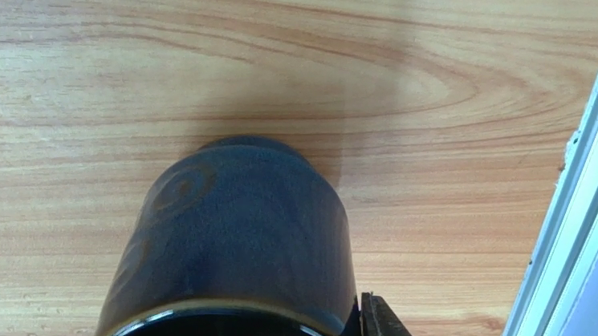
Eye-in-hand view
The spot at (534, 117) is 0.0 cm above the table.
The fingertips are 4.8 cm off the table.
